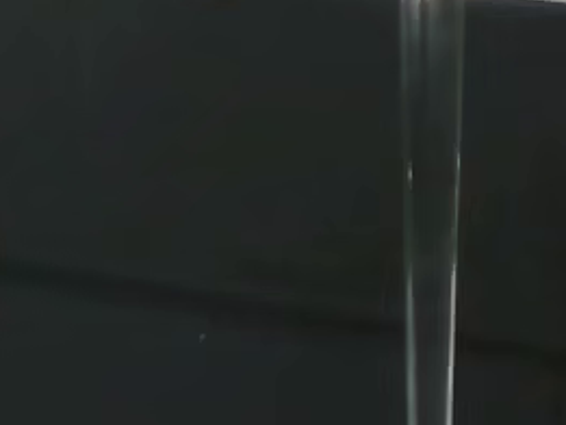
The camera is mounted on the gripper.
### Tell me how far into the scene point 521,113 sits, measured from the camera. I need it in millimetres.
It's 758 mm away.

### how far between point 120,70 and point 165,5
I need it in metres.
My estimate is 0.083 m.

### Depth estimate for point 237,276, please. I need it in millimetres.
Point 237,276 sits about 622 mm away.

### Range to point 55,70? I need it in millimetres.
I'd estimate 747 mm.

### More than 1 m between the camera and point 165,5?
No.

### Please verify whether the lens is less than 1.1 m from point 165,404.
Yes.

